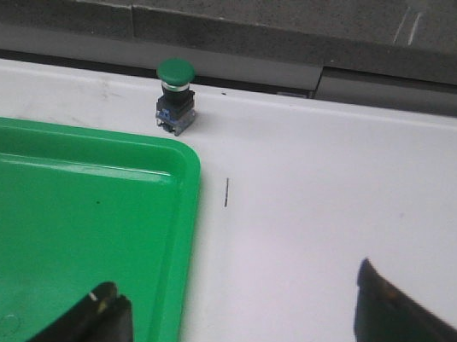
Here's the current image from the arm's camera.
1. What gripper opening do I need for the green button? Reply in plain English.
The breadth of the green button is about 3.7 centimeters.
